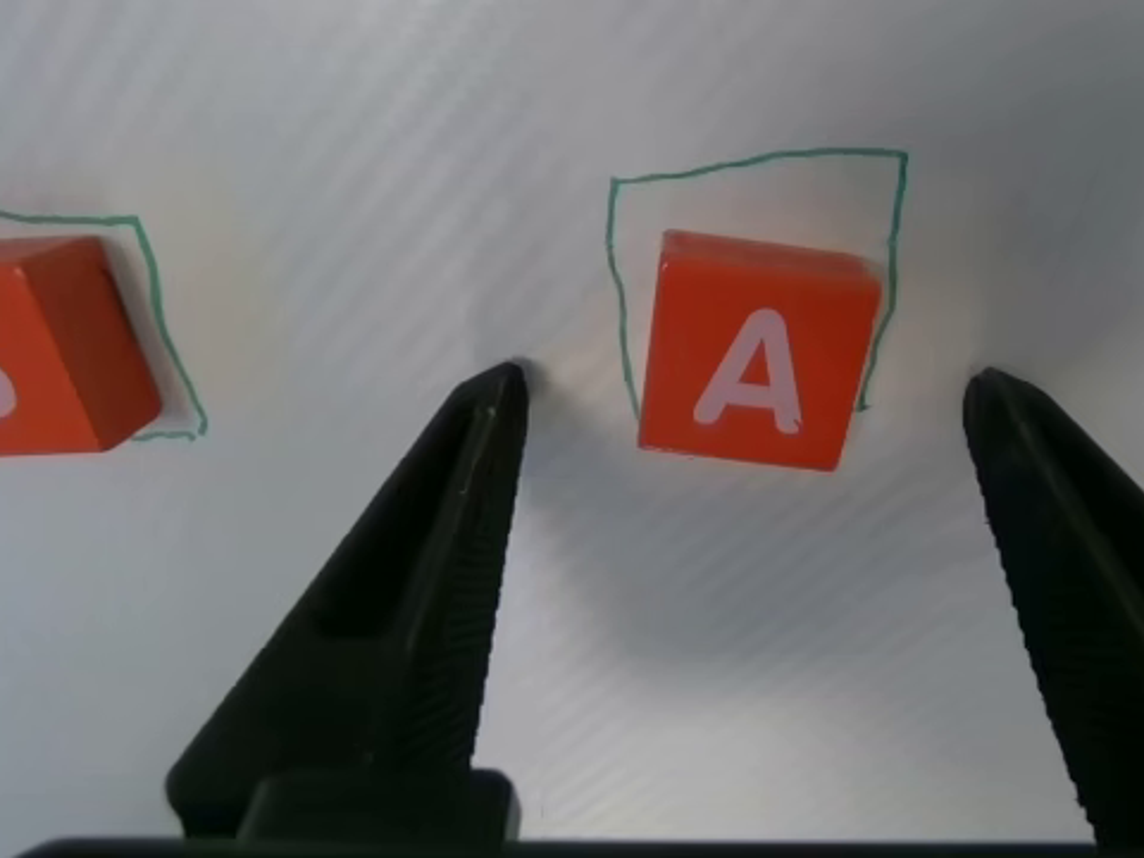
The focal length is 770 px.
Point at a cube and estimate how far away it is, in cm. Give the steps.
Pixel: (751, 351)
Opposite edges: (746, 462), (774, 244)
Size in the image = sqrt((774 - 746)^2 + (462 - 244)^2) = 220 px
Actual size ≈ 3.1 cm
Distance = focal length * actual size / size in the image = 770 * 3.1 / 220 = 10.8 cm
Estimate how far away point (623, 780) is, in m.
0.164
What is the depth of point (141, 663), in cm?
15.0
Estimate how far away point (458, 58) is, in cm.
10.3
